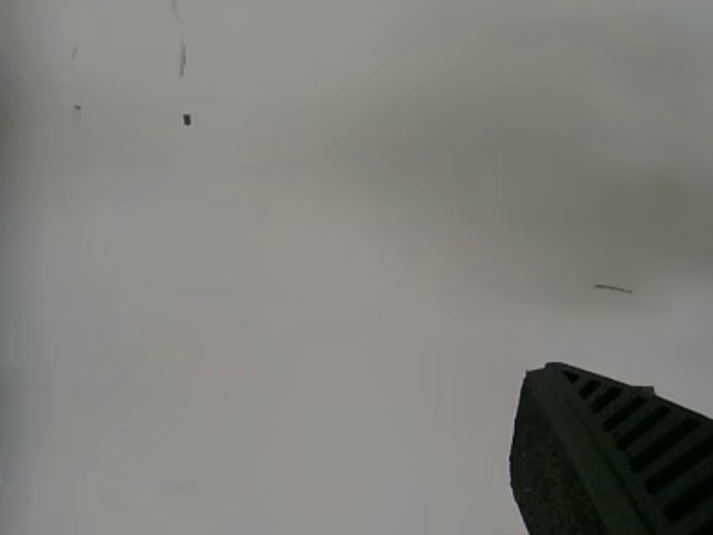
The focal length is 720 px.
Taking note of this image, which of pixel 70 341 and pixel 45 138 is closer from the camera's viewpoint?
pixel 70 341

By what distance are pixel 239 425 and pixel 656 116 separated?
0.312 meters

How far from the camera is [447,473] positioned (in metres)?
0.372

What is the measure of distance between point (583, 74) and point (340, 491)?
0.288 metres

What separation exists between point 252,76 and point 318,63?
3.9 centimetres

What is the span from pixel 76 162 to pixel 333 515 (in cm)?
22.8

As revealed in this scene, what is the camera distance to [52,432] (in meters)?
0.336

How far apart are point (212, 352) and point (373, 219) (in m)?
0.115

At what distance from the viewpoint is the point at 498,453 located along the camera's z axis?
0.380m

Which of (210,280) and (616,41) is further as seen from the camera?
(616,41)

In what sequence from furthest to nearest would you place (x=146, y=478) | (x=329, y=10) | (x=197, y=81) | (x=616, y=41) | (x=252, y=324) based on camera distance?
(x=616, y=41) > (x=329, y=10) > (x=197, y=81) > (x=252, y=324) > (x=146, y=478)

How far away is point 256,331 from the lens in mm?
370

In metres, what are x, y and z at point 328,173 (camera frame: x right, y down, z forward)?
(-0.016, -0.051, 0.402)

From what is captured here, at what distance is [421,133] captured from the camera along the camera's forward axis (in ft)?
1.380

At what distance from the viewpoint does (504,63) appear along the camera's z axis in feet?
1.459

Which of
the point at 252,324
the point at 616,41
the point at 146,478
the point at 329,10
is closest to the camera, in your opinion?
the point at 146,478

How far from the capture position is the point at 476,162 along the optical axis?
423 millimetres

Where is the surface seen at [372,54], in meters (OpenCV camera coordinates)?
(0.008, -0.123, 0.428)

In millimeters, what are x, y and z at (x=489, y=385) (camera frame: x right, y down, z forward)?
(71, 64, 389)

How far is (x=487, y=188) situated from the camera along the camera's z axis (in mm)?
420

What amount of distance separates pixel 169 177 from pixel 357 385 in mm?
149

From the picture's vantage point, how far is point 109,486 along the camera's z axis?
33.5cm
